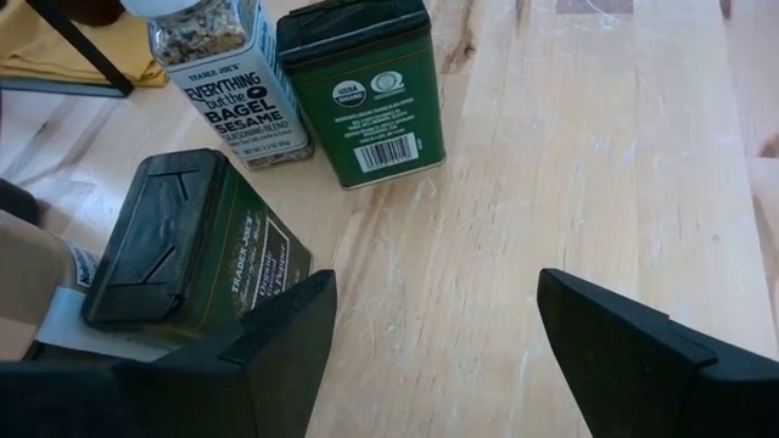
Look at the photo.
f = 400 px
### If the gripper had to move its fingertip point to the white-lidded jar, what x, y, z displacement in meters along the camera axes (x right, y forward, z up) would that be?
(-0.082, 0.047, 0.094)

